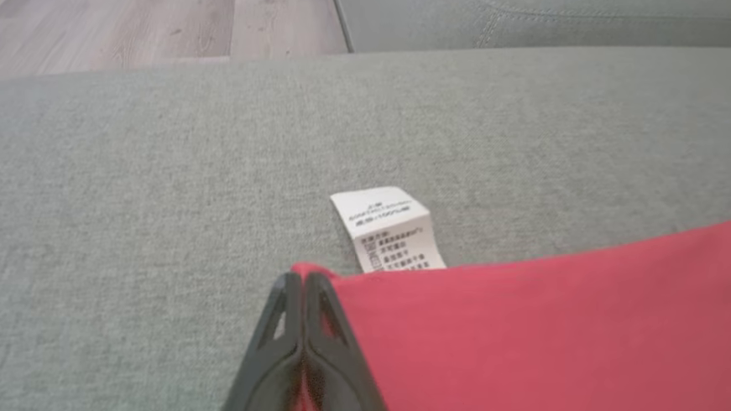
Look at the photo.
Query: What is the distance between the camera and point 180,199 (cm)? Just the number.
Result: 15.1
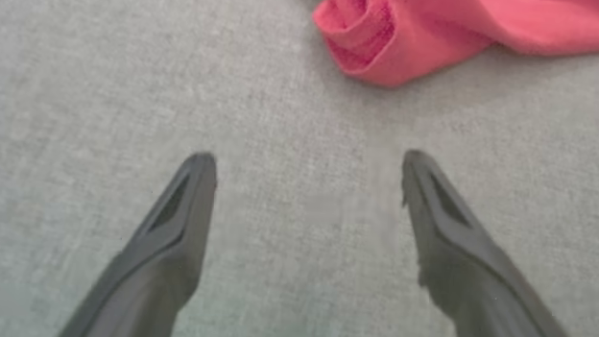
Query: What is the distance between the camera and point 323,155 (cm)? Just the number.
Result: 15.7
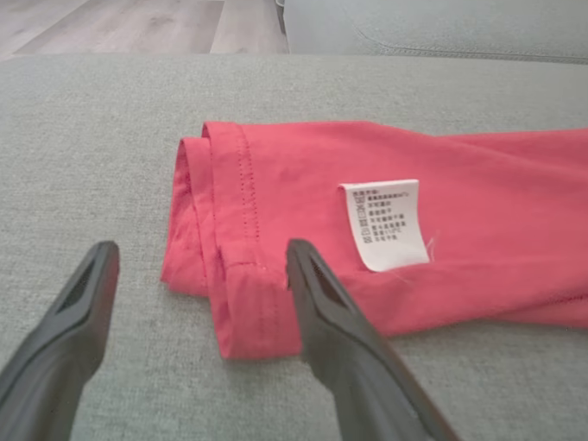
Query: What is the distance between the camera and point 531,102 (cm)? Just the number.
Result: 32.3
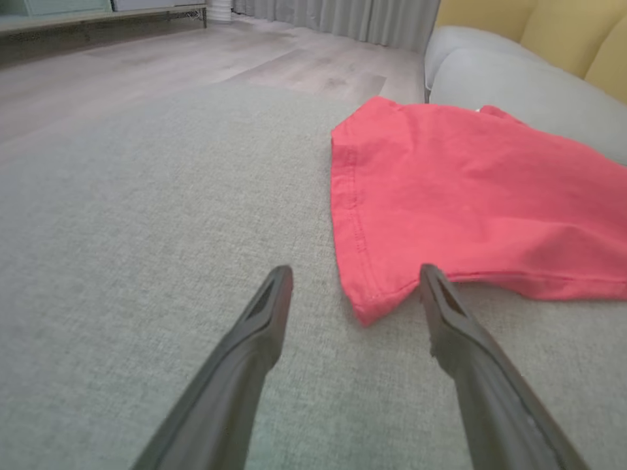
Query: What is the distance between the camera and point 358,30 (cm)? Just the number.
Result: 318.6
